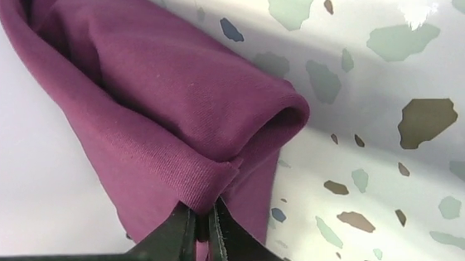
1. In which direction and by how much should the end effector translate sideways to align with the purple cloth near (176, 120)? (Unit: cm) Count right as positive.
-1.1
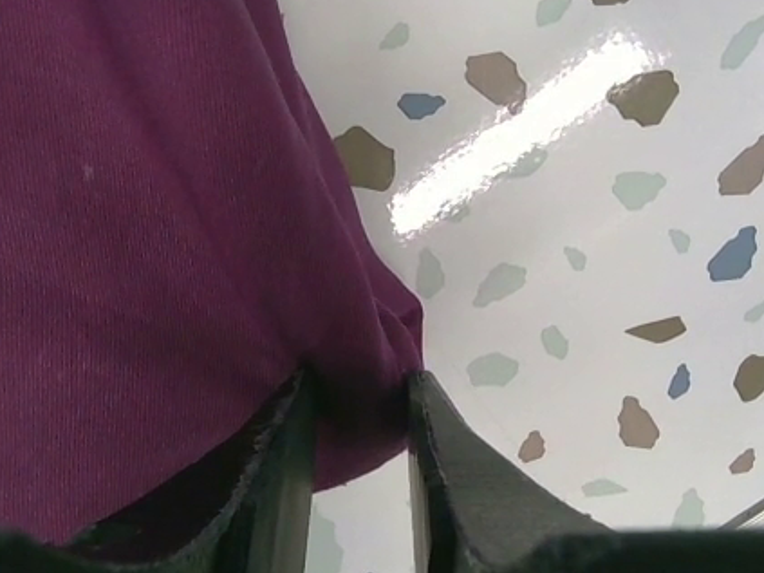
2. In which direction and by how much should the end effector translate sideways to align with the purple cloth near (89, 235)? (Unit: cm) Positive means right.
-6.1
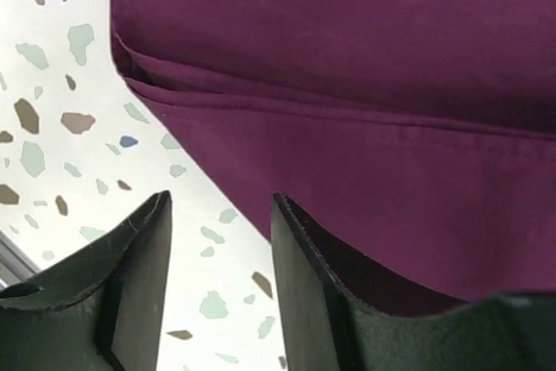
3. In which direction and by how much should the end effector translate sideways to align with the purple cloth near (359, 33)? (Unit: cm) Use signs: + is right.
+5.4
